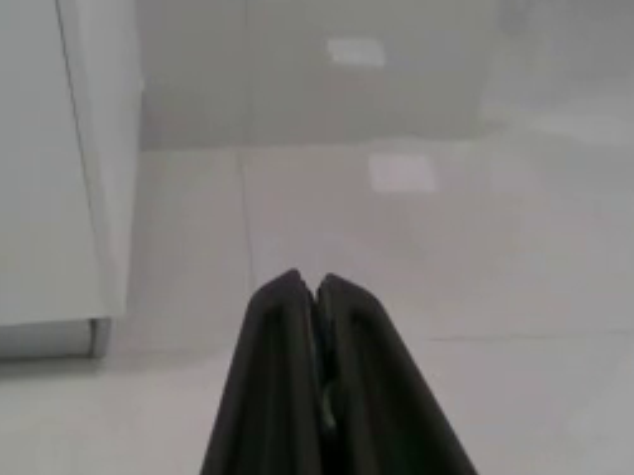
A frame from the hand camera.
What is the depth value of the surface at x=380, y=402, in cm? Around 8.9 cm.
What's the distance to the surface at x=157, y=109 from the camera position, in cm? Around 139.6 cm.
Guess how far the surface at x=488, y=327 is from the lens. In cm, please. Around 106.4 cm.
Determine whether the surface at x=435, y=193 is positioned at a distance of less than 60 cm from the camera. Nope.
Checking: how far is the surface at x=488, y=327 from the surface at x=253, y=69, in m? Around 0.592 m.
